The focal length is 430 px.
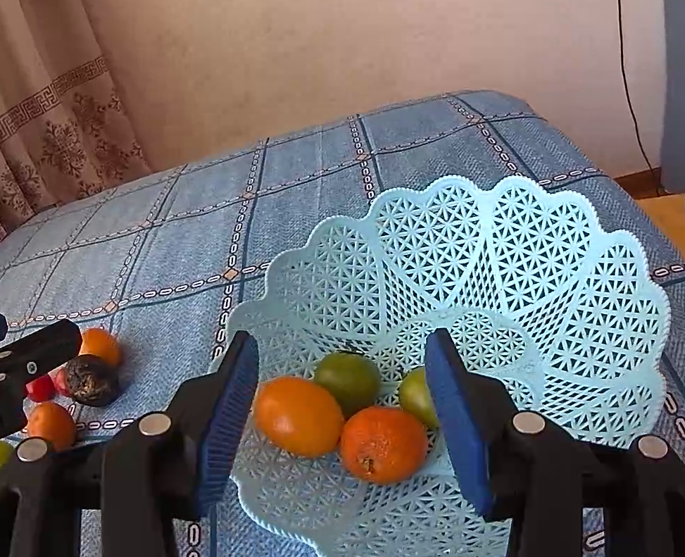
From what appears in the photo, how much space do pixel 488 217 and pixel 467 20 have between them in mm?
1015

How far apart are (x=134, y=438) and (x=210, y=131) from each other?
4.067ft

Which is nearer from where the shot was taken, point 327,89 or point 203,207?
point 203,207

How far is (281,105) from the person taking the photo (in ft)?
3.722

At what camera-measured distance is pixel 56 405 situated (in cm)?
25.3

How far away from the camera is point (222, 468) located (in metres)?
0.083

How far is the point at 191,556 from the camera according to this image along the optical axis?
0.608 feet

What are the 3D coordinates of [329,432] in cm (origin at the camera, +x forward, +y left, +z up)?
(18.9, 0.6, -7.0)

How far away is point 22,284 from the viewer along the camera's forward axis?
1.384ft

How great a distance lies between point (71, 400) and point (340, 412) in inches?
9.25

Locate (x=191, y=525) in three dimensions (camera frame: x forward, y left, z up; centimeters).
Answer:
(19.9, 8.1, -13.7)

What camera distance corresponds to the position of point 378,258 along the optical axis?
276 mm

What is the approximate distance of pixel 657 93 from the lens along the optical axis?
1.087 meters

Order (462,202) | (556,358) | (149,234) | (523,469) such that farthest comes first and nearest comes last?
1. (149,234)
2. (462,202)
3. (556,358)
4. (523,469)

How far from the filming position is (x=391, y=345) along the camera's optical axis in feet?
0.836

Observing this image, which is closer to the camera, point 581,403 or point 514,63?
point 581,403

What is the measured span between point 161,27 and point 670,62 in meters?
1.584

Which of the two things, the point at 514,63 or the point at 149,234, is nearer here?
the point at 149,234

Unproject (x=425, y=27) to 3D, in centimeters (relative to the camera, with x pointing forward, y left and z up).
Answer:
(99.9, -22.5, 66.3)

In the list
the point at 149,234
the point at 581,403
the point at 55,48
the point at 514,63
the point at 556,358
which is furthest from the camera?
the point at 514,63

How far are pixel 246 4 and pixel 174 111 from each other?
377 millimetres

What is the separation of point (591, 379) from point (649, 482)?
0.434 ft

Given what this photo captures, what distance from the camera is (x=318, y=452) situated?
190 millimetres
